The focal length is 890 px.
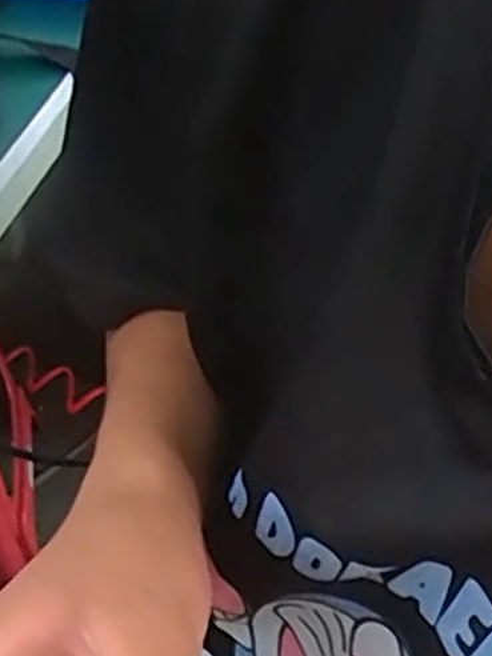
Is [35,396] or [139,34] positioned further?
[35,396]

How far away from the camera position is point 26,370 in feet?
4.17

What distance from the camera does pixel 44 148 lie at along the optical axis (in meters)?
0.67

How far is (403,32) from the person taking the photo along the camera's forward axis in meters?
0.23

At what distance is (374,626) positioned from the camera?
0.32 metres

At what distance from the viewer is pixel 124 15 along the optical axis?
0.30 meters

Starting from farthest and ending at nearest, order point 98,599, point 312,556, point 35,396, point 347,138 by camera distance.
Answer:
point 35,396 → point 312,556 → point 347,138 → point 98,599

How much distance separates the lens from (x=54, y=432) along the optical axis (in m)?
1.27

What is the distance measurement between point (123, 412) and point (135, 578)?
0.10 metres

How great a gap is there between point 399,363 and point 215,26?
0.356 ft

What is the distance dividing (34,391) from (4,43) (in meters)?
0.69

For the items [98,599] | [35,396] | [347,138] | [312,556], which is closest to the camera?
[98,599]

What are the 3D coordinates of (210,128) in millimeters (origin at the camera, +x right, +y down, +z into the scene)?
(-11, -61, 281)

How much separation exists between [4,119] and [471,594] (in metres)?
0.49

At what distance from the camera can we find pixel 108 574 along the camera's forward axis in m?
0.23

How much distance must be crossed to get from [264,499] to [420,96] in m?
0.14

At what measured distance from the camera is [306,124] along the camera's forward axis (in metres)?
0.26

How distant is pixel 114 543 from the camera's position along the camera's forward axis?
25.2cm

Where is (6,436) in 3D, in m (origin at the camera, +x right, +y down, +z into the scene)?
(-0.326, 0.147, 1.186)

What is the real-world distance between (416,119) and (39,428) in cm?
109.2

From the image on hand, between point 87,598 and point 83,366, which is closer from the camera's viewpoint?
point 87,598

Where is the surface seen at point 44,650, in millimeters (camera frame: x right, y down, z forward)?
(-51, 81, 215)

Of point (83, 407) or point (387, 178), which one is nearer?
point (387, 178)
